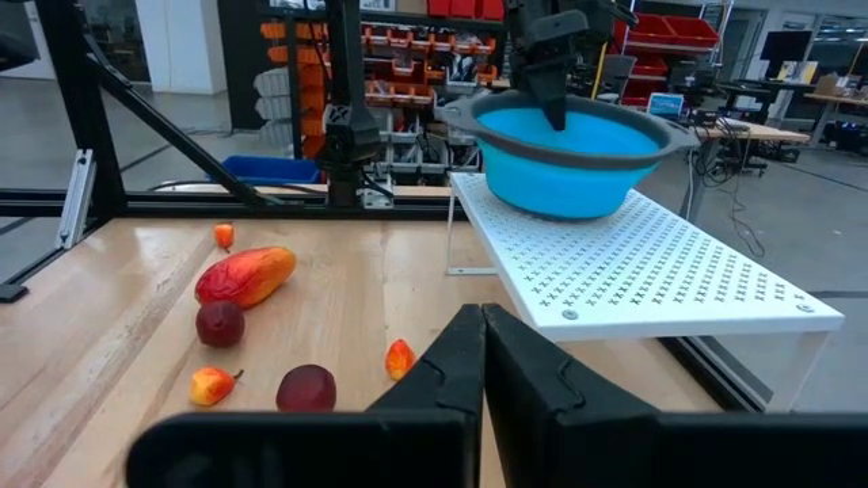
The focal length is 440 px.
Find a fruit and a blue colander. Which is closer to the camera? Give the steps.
Fruit: at (242, 278), depth ≈ 47.1 cm
Blue colander: at (564, 174), depth ≈ 37.8 cm
Depths: 37.8 < 47.1
Closer to the camera: blue colander
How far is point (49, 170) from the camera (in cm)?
293.8
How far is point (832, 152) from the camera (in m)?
5.416
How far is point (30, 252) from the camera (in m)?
0.577
